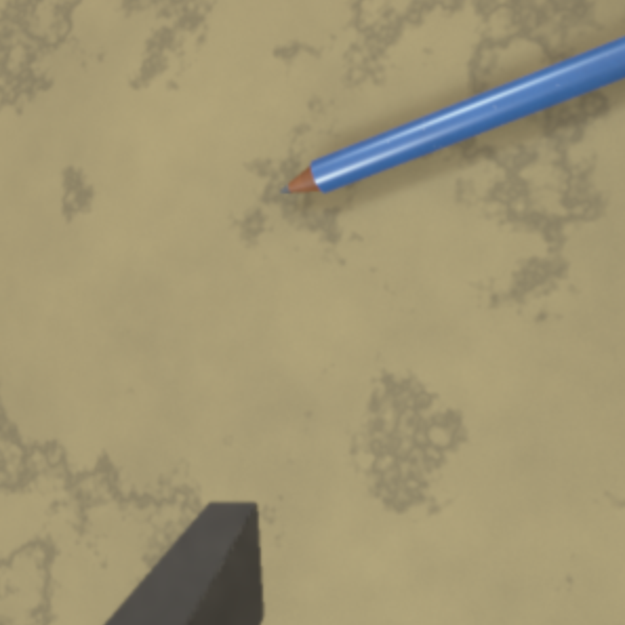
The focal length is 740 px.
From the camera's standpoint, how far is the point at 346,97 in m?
0.244

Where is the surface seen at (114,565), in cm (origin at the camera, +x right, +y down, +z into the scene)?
(-6.7, 8.7, 26.7)

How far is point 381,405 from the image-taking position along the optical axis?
23.1cm

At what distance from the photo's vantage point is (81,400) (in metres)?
0.278

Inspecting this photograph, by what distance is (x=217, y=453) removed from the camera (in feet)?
0.832

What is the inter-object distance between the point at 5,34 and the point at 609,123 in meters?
0.228

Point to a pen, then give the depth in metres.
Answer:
[518,97], 0.210 metres

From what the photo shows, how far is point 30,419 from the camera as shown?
0.939ft

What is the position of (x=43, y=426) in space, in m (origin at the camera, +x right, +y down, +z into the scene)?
(-0.095, 0.041, 0.284)

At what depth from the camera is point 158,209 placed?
0.271 metres

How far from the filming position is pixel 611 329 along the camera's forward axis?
20.4cm

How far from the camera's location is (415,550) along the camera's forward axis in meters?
0.223
